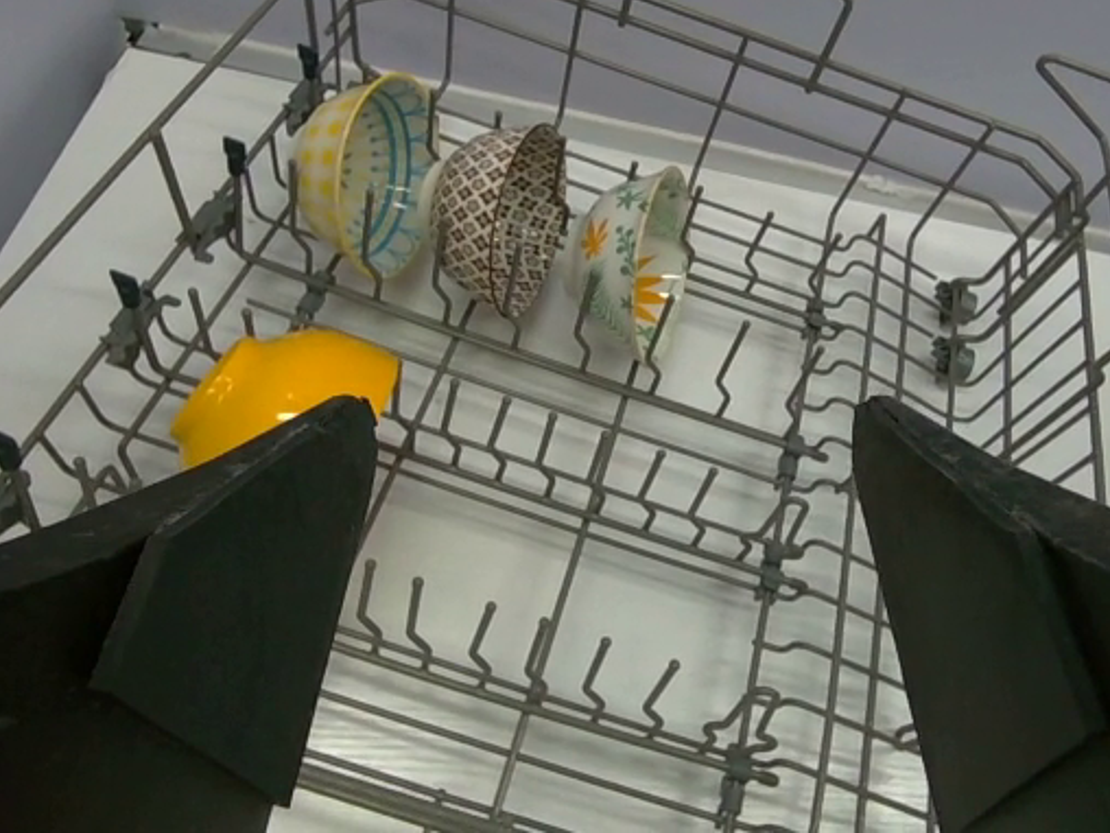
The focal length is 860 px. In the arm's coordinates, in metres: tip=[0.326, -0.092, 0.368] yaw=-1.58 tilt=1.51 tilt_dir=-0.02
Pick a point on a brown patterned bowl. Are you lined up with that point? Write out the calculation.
Brown patterned bowl: pixel (499, 210)
Spot straight below the gripper: (483, 740)
Error right in the image: about -0.024 m
Error up in the image: about 0.244 m
Image right, in the arm's axes = (cos(yaw), sin(yaw)) = (cos(-1.58), sin(-1.58)) = (-0.009, -1.000)
Image up, in the arm's axes = (-sin(yaw), cos(yaw)) = (1.000, -0.009)
Move = error right * image right + error up * image up = -0.024 * (-0.009, -1.000) + 0.244 * (1.000, -0.009) = (0.244, 0.022) m
Target = tip + move = (0.326, -0.092) + (0.244, 0.022) = (0.570, -0.070) m
Distance to move = sqrt(0.244^2 + 0.022^2) = 0.245 m
Lined up (within 0.02 m)? 0.245 >= 0.02, so no
